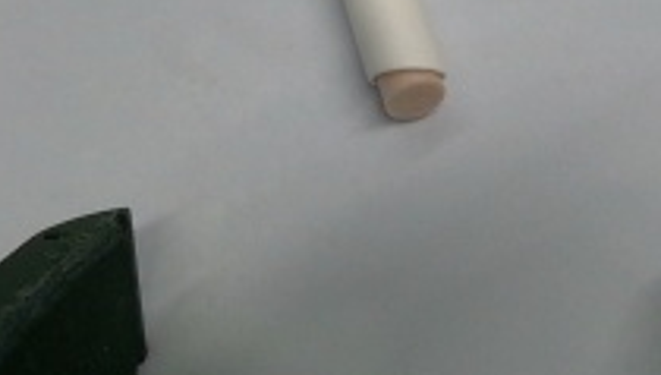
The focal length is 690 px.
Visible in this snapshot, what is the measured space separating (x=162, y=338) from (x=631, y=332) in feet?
0.23

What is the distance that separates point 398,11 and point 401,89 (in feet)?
0.05

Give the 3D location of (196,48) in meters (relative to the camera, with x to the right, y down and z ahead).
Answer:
(-0.024, -0.026, 0.129)

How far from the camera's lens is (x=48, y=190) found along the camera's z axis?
117mm

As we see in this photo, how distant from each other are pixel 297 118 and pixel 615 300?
6.1 cm

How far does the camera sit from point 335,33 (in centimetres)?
12.9

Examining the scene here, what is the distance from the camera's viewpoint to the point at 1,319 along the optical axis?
0.06 m

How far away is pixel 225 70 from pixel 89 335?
63 mm

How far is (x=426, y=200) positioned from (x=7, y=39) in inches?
3.34

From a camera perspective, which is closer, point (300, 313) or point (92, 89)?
point (300, 313)

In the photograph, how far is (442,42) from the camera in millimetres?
126

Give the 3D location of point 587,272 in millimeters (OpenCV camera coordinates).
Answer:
(40, 13, 104)

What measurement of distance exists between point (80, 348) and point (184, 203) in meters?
0.04

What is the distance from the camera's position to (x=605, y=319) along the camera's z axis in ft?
0.33

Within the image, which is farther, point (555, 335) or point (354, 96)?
point (354, 96)

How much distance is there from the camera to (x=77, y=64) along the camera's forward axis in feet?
0.42

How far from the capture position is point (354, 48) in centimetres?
12.7

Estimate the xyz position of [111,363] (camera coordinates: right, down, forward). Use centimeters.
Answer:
(-2.6, 2.1, 8.3)

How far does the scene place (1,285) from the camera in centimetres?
7.0

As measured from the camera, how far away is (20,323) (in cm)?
6.5

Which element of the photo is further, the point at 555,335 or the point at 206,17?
the point at 206,17
